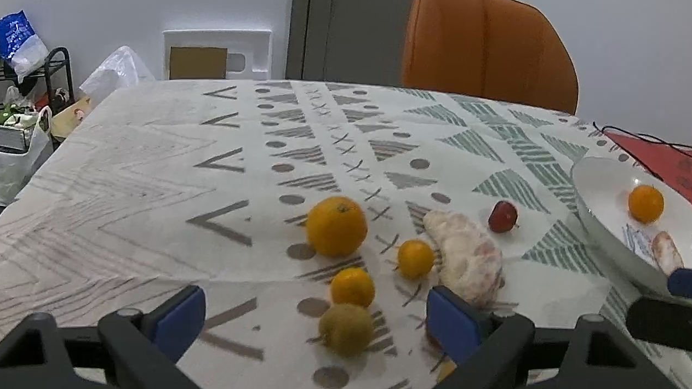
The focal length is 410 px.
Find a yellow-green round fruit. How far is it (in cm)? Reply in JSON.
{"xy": [345, 327], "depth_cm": 19.1}
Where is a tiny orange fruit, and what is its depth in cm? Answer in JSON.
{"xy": [646, 201], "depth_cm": 31.6}
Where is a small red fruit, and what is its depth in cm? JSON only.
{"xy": [503, 218], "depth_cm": 29.1}
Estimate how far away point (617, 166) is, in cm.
35.9
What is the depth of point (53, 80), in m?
1.48
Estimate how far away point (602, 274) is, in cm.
26.2
